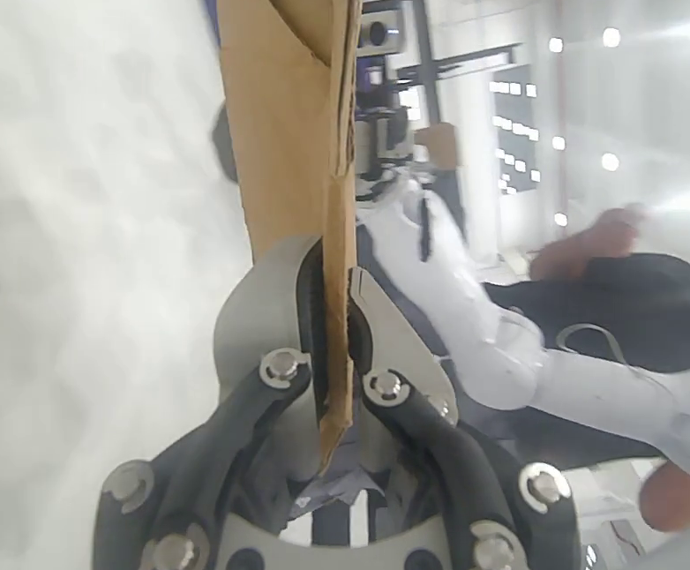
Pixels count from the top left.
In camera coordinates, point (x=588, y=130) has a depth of 230.5 in.
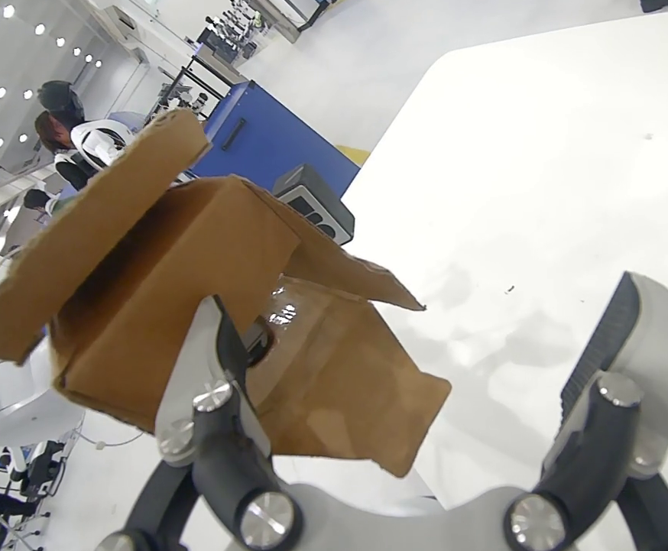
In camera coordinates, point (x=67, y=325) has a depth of 5.0 in.
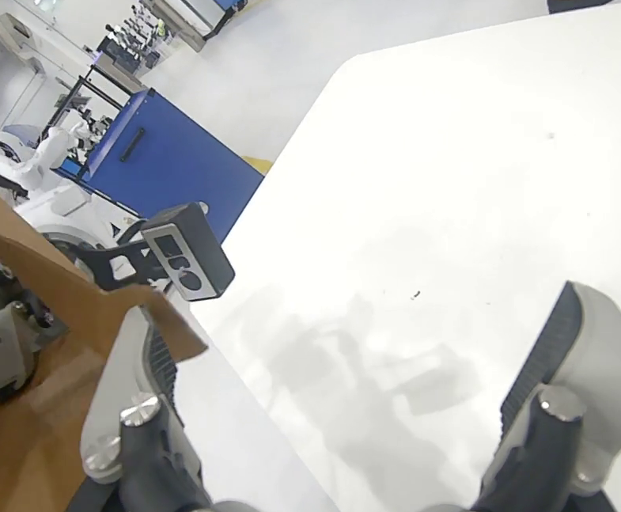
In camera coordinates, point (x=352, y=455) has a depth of 13.4 in.
